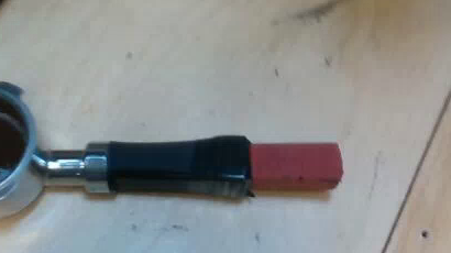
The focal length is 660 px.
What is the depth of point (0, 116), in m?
0.339
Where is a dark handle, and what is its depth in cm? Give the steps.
Position in the image: (212, 166)
Opposite edges: (108, 166), (250, 166)
Apparent size = 250 - 108 = 142 px
True size: about 7.0 cm
Distance from the camera = focal length * true size / apparent size = 660 * 7.0 / 142 = 32.5 cm
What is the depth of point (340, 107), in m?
0.377
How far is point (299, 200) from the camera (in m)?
0.350
